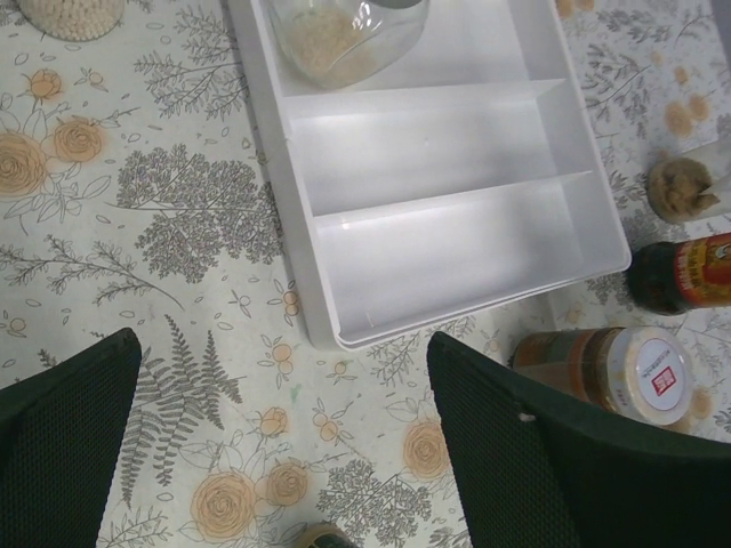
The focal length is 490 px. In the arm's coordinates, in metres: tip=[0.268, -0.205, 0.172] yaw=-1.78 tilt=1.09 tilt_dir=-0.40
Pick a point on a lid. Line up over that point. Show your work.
Lid: at (648, 359)
Spot straight below the gripper: (195, 356)
Gap right in the picture ~ 0.261 m
Gap up in the picture ~ -0.001 m
Picture right, in the arm's axes = (cos(yaw), sin(yaw)) = (cos(-1.78), sin(-1.78)) = (-0.208, -0.978)
Picture up, in the arm's axes = (-sin(yaw), cos(yaw)) = (0.978, -0.208)
Move = gap right * picture right + gap up * picture up = 0.261 * (-0.208, -0.978) + (-0.001) * (0.978, -0.208) = (-0.055, -0.255) m
Target = tip + move = (0.268, -0.205) + (-0.055, -0.255) = (0.213, -0.460) m
Length of the move = sqrt((-0.055)**2 + (-0.255)**2) = 0.261 m
Lined up to begin with (within 0.02 m)? 0.261 >= 0.02, so no
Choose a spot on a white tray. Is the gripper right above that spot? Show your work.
White tray: at (446, 206)
Spot straight below the gripper: (195, 356)
Gap right in the picture ~ 0.187 m
Gap up in the picture ~ 0.117 m
Picture right, in the arm's axes = (cos(yaw), sin(yaw)) = (cos(-1.78), sin(-1.78)) = (-0.208, -0.978)
Picture up, in the arm's axes = (-sin(yaw), cos(yaw)) = (0.978, -0.208)
Move = gap right * picture right + gap up * picture up = 0.187 * (-0.208, -0.978) + 0.117 * (0.978, -0.208) = (0.076, -0.207) m
Target = tip + move = (0.268, -0.205) + (0.076, -0.207) = (0.344, -0.412) m
Length of the move = sqrt(0.076**2 + (-0.207)**2) = 0.221 m
Lined up (within 0.02 m)? 0.221 >= 0.02, so no
